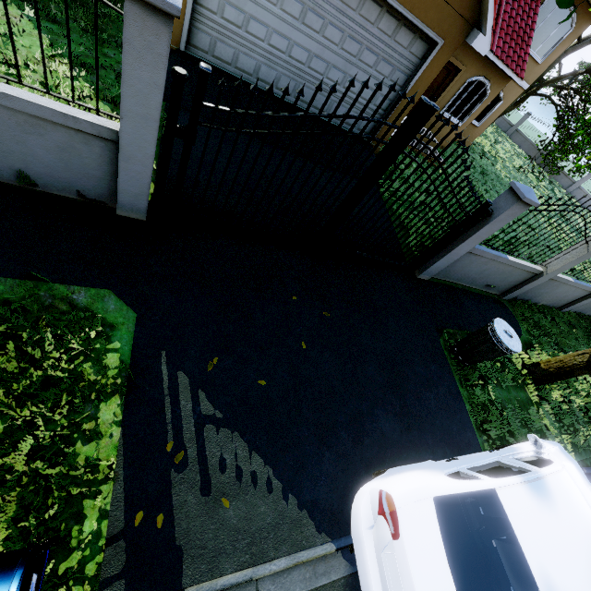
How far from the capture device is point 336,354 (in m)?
4.47

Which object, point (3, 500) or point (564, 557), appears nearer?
point (3, 500)

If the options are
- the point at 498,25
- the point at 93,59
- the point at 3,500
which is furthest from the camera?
the point at 498,25

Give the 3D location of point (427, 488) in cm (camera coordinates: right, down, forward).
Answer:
(129, 189, 290)

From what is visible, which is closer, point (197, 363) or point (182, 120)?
point (197, 363)

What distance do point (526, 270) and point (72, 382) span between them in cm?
938

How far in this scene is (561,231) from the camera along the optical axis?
54.5ft

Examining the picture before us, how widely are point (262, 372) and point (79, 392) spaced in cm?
188

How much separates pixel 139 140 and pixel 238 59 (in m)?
4.78

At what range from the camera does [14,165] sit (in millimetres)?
3314

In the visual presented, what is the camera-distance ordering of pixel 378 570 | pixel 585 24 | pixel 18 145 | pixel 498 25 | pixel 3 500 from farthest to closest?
pixel 585 24 → pixel 498 25 → pixel 18 145 → pixel 378 570 → pixel 3 500

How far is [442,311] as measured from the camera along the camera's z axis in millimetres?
6496

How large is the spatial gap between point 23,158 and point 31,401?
8.61 feet

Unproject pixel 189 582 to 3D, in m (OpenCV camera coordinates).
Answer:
(-0.90, 2.45, 2.53)

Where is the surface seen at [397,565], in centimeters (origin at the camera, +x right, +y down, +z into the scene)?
(88, 233, 255)

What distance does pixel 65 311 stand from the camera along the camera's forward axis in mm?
3059

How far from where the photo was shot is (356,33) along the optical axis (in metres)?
6.36

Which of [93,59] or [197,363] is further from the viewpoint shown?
[93,59]

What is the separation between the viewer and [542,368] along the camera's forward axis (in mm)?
6613

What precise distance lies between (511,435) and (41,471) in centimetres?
696

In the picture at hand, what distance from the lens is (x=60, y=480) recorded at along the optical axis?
7.97 feet

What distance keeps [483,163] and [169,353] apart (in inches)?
733

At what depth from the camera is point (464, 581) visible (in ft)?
8.43
